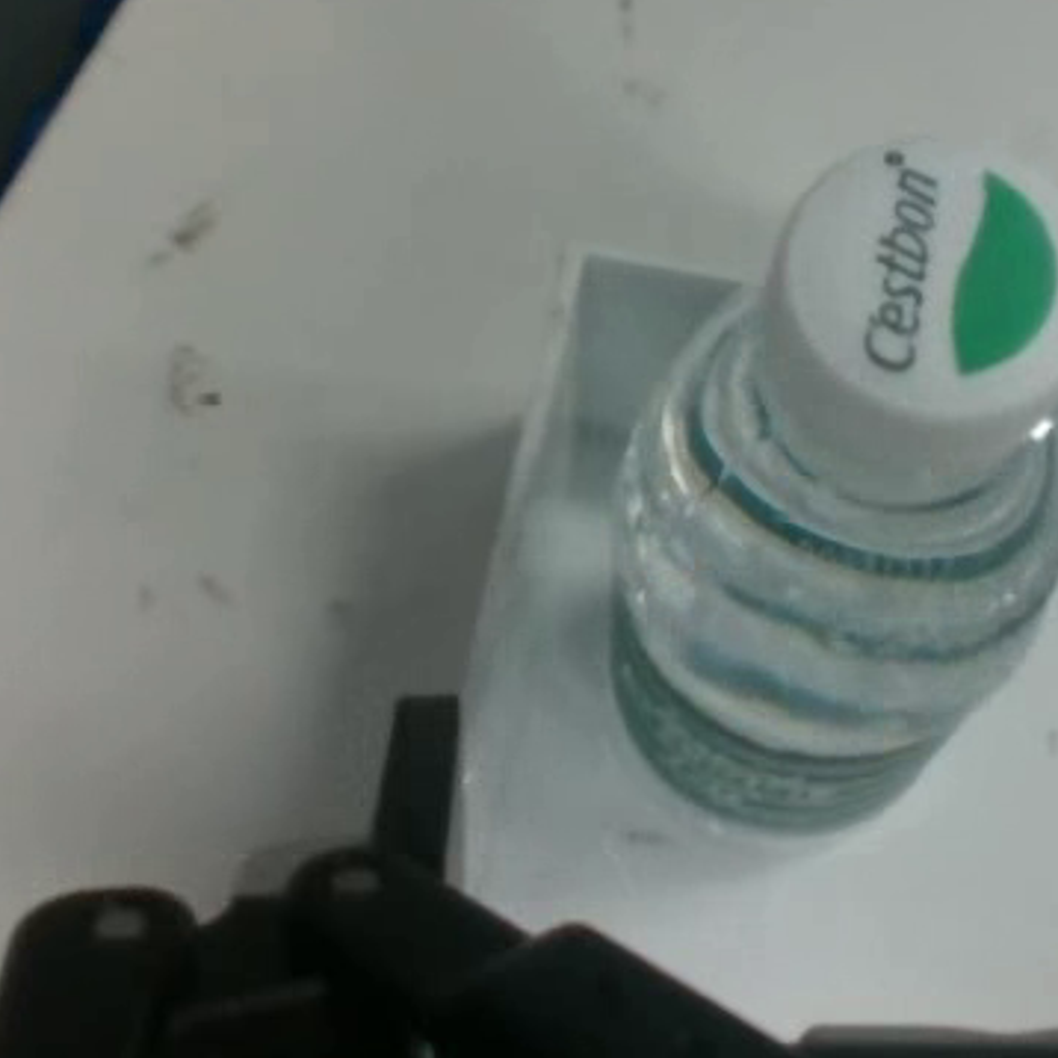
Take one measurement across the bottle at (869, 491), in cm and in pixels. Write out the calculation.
Physical span ≈ 6.0 cm
Edges: (679, 358), (1042, 613)
Span in pixels = √((1042 - 679)² + (613 - 358)²) = 444 px
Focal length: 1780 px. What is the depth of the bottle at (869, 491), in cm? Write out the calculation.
Depth = focal length · physical span / span in pixels = 1780 · 6.0 / 444 = 24.1 cm
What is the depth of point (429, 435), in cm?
38.1
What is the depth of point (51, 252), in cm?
39.8
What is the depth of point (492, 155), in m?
0.408
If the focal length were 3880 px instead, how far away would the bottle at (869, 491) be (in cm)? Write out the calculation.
Depth = focal length · physical span / span in pixels = 3880 · 6.0 / 444 = 52.4 cm
